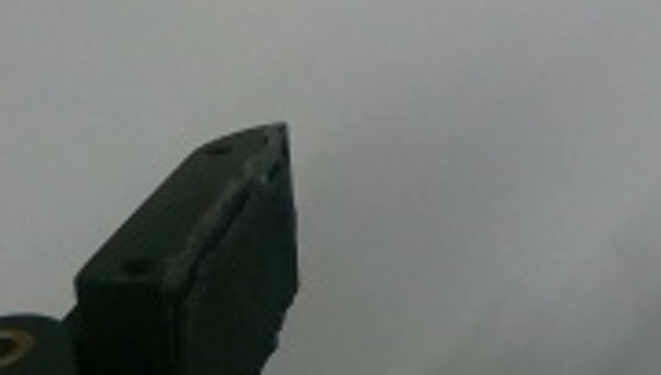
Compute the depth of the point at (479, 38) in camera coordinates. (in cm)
Maybe 17.2 centimetres.
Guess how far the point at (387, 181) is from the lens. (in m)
It's 0.159 metres away.
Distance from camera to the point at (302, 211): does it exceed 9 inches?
nope
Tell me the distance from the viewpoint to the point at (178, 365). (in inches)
It's about 2.9 inches away.
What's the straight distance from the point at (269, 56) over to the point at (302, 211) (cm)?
I get 3.8 centimetres.
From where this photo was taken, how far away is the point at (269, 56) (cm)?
That's 17.7 centimetres.
